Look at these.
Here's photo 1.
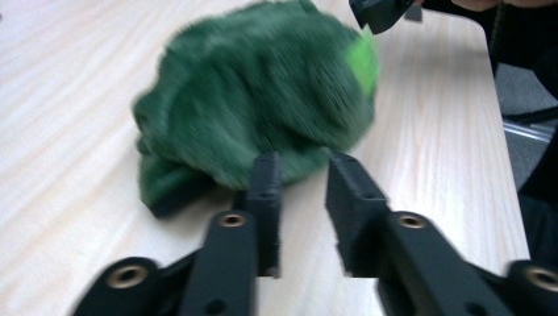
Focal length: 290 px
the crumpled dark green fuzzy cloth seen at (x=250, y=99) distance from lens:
15.3cm.
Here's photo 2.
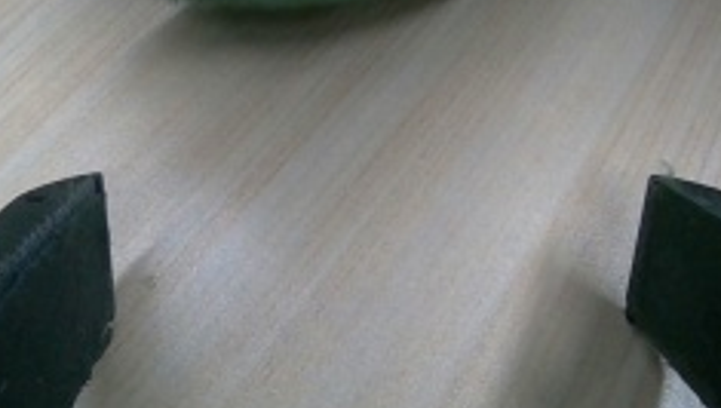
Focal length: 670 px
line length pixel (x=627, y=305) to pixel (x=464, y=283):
2.5cm.
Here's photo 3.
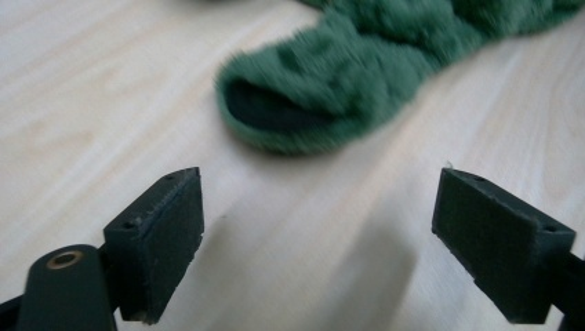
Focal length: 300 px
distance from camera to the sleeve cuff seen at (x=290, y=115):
11.5cm.
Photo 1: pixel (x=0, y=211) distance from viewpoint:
16.6cm.
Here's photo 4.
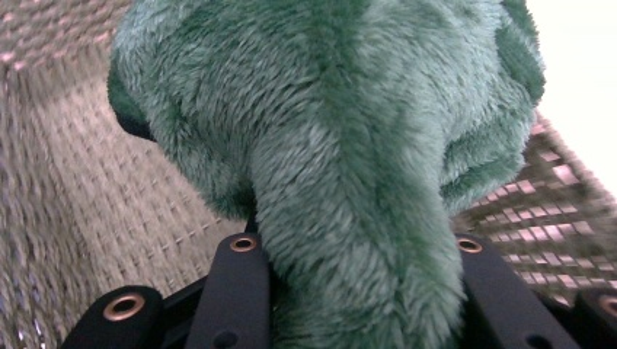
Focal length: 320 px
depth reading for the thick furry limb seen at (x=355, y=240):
6.4cm.
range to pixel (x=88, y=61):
26.4cm.
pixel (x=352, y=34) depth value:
7.3cm.
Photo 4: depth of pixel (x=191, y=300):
7.2cm.
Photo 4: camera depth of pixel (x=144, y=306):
6.1cm.
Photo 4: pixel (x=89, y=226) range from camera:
22.9cm.
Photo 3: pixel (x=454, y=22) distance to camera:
13.8cm.
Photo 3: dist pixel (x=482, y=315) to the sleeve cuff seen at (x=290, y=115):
9.7cm.
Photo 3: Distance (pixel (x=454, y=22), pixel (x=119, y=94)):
15.8cm.
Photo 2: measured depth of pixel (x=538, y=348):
10.4cm.
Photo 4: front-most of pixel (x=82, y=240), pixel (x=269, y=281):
Pixel (x=269, y=281).
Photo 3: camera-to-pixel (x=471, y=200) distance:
6.9cm.
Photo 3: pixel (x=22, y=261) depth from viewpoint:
10.4cm.
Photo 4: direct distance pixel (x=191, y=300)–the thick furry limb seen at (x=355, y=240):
4.0cm.
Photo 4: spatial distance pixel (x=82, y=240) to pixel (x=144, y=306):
21.1cm.
